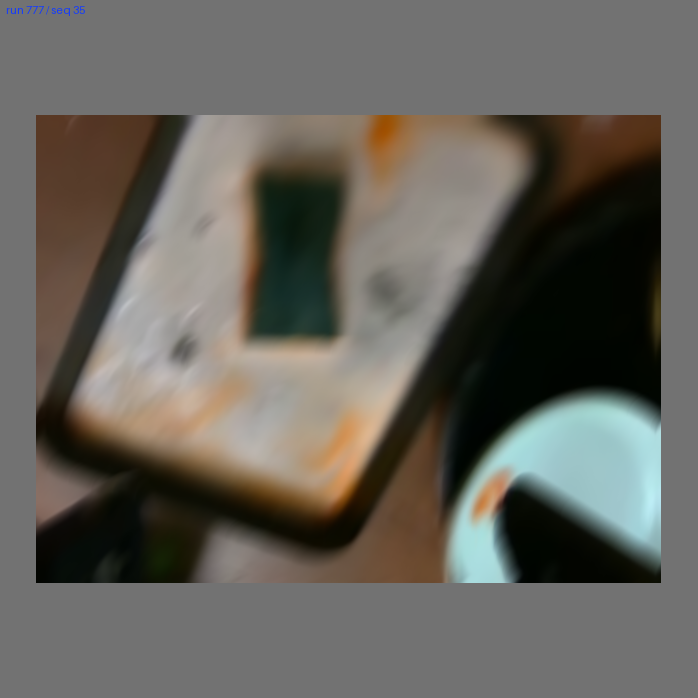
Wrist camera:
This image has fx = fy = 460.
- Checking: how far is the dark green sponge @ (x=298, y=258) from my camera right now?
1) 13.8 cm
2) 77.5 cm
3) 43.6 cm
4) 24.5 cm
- 4
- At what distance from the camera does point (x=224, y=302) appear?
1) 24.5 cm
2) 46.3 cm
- 1
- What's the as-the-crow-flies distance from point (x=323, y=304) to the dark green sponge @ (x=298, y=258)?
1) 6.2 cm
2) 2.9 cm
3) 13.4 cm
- 2
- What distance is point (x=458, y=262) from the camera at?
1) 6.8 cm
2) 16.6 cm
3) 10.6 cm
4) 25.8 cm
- 4
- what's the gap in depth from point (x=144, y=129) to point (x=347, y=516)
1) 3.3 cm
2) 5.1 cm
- 2
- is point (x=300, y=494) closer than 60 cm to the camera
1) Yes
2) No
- 1
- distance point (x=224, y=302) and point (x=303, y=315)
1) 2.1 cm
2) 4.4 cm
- 2
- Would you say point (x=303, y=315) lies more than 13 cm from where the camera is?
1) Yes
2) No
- 1
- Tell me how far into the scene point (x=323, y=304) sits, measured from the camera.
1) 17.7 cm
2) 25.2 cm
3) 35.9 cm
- 2
